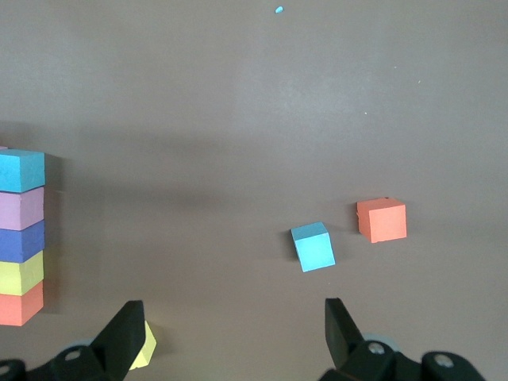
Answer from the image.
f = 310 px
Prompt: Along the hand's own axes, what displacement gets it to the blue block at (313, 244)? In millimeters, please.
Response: Move the gripper 111 mm to the right, 70 mm down and 350 mm forward.

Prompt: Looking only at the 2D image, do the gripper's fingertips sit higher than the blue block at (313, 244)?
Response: No.

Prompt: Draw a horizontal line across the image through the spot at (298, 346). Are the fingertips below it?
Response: No.

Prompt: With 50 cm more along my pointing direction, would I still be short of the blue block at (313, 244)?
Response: No.

